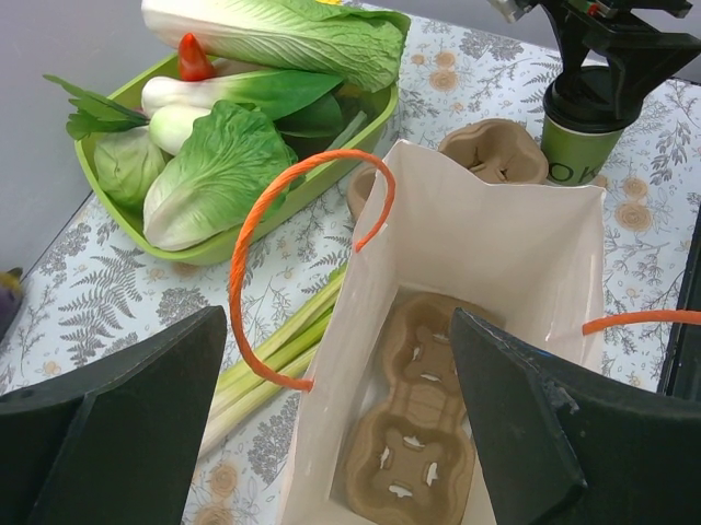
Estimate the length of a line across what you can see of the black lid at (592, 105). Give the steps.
Actual size ≈ 8.1 cm
Opposite edges: (559, 74), (618, 129)
Size in the image = sqrt((618 - 559)^2 + (129 - 74)^2) = 81 px
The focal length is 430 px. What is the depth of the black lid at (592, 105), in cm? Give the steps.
Depth = focal length * actual size / size in the image = 430 * 8.1 / 81 = 43.0 cm
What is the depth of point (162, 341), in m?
0.106
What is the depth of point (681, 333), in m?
0.437
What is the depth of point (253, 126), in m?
0.400
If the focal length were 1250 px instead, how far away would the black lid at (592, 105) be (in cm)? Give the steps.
Depth = focal length * actual size / size in the image = 1250 * 8.1 / 81 = 125.0 cm
